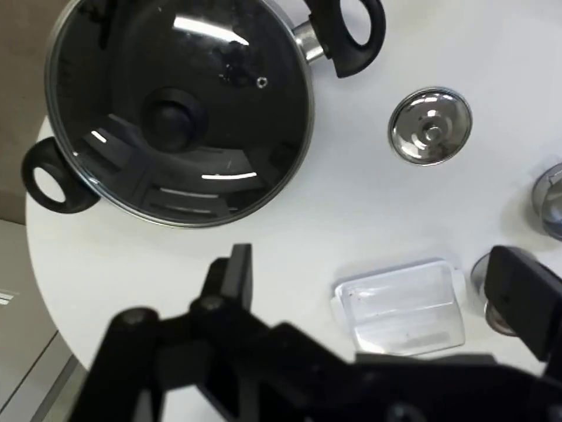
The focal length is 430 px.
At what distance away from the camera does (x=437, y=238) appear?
573 mm

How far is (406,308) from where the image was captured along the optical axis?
0.614 metres

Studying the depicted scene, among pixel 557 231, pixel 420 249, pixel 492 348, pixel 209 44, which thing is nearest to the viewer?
pixel 209 44

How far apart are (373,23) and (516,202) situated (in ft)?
1.030

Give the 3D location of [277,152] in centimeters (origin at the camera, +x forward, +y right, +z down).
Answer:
(44.1, -0.3, -6.0)

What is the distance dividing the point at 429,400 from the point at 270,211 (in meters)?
0.498

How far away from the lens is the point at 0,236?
1450mm

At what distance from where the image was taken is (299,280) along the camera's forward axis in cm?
62.4

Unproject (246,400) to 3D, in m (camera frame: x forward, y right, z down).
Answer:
(0.098, -0.008, 0.043)

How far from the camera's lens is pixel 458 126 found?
1.635 ft

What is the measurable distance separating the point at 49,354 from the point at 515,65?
1.268 m

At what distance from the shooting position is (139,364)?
0.091 meters

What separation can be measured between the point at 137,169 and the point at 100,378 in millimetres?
393

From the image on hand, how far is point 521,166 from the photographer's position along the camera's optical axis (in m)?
0.516

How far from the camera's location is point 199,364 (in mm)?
113

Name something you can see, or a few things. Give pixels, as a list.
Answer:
- clear plastic container (404,307)

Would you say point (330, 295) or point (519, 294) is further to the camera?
point (330, 295)

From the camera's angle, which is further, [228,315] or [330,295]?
[330,295]
